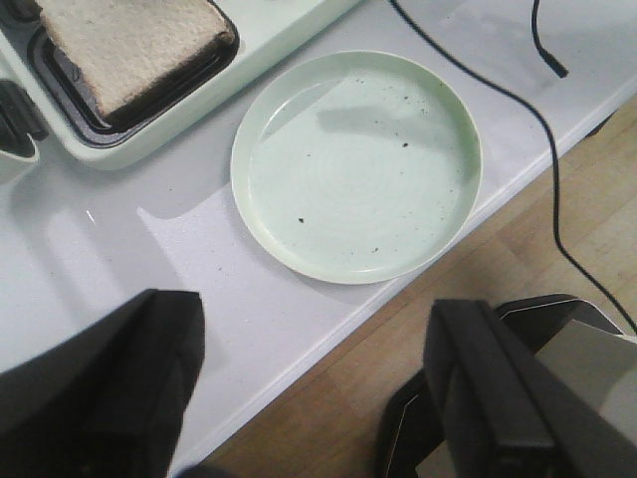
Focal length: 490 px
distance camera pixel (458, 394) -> Around 3.5 inches.
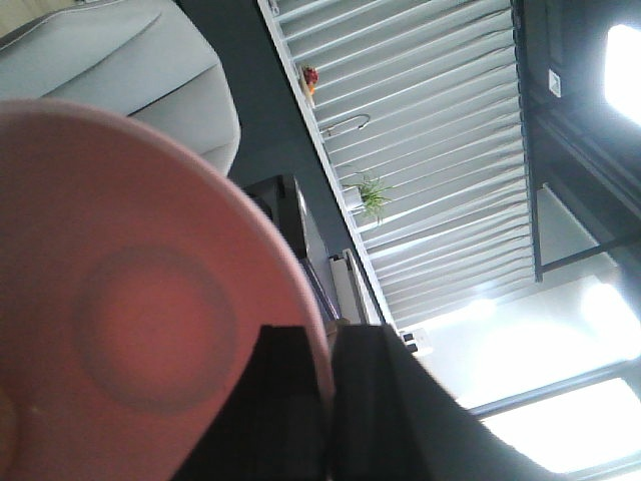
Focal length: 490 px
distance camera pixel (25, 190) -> Around 5.4 inches.
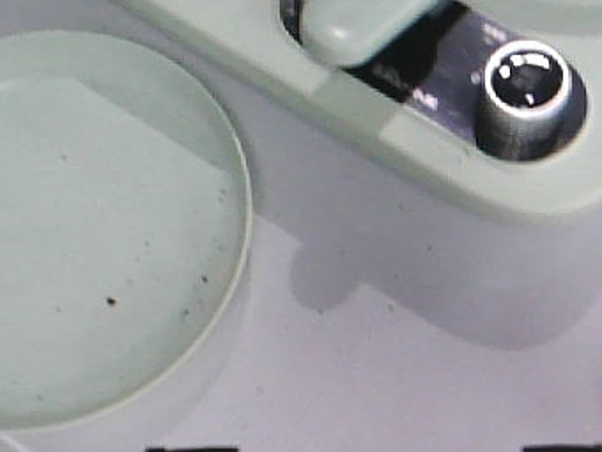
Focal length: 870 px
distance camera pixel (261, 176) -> Around 15.9 inches.
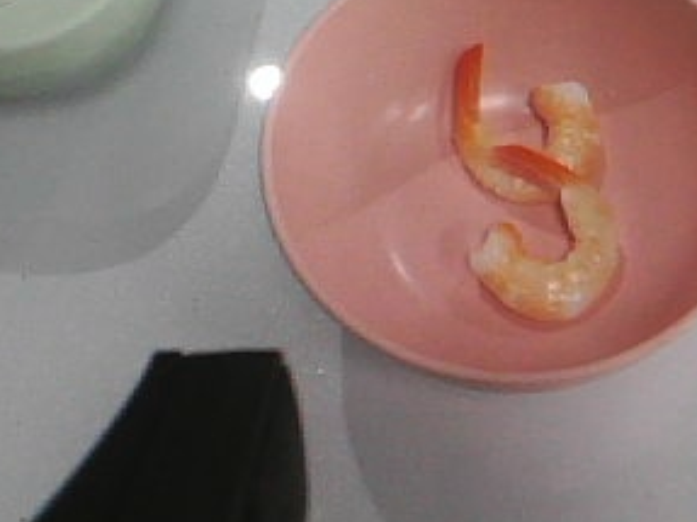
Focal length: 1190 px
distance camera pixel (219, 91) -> Around 15.7 inches.
